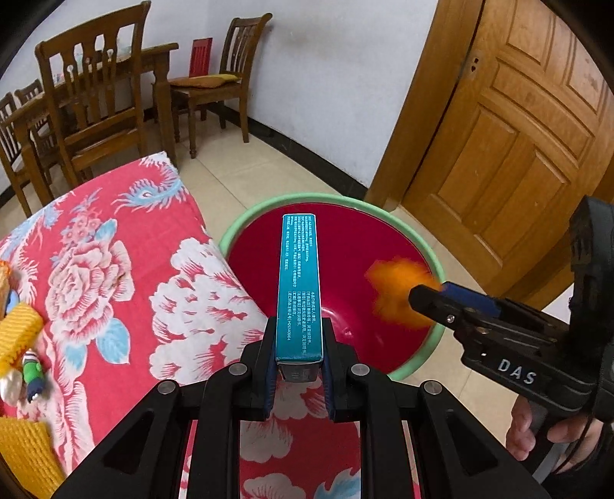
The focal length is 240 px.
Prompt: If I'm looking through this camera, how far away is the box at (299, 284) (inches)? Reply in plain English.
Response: The scene depth at the box at (299, 284) is 4.4 in.

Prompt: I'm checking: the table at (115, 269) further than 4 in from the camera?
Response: yes

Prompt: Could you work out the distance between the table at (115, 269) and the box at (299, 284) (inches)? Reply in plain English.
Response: The distance from the table at (115, 269) to the box at (299, 284) is 6.8 in.

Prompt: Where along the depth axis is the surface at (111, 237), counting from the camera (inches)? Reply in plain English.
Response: Relative to the camera, the surface at (111, 237) sits at a depth of 7.2 in.

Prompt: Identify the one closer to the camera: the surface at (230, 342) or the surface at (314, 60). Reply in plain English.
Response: In the comparison between the surface at (230, 342) and the surface at (314, 60), the closer to the camera is the surface at (230, 342).

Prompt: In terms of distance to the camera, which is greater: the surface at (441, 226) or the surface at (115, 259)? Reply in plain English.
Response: Between the surface at (441, 226) and the surface at (115, 259), the one lying at greater depth is the surface at (441, 226).

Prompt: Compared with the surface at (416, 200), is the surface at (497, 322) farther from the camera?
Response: no

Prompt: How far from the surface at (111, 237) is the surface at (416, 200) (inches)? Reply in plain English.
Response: In the real scene, the surface at (416, 200) and the surface at (111, 237) are separated by 52.0 in, point to point.

